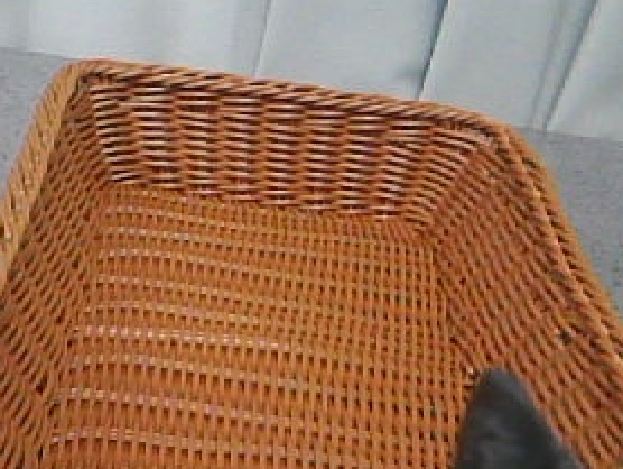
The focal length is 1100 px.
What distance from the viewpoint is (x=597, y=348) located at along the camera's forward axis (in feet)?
1.38

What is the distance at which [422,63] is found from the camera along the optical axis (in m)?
0.77

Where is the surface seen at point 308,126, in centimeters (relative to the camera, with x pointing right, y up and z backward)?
(-0.2, 5.6, -57.8)

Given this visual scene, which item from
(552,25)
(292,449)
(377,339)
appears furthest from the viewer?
(552,25)

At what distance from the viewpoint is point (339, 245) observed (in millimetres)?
561

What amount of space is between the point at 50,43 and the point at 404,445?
1.439ft

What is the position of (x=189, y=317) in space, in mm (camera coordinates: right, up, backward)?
(-53, -36, -474)

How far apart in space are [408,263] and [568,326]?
0.13m

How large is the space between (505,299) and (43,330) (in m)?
0.20

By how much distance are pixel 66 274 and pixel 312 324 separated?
112mm

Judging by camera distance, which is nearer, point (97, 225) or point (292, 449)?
point (292, 449)

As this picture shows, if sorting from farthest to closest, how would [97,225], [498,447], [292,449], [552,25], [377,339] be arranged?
[552,25], [97,225], [377,339], [292,449], [498,447]

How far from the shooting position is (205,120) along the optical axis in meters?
0.57

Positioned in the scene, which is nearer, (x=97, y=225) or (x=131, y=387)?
(x=131, y=387)

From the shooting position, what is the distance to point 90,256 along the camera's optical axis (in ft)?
1.63

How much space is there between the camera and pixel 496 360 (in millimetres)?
466

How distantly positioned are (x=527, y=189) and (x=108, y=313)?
203 millimetres

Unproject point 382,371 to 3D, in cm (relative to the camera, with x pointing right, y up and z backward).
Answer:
(2.9, -5.8, -46.9)

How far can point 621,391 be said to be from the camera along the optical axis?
1.306 feet

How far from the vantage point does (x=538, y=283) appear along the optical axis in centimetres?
47.3

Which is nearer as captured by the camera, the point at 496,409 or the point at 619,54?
the point at 496,409

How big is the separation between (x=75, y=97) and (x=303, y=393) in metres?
0.19

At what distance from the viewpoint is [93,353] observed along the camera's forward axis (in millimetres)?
435
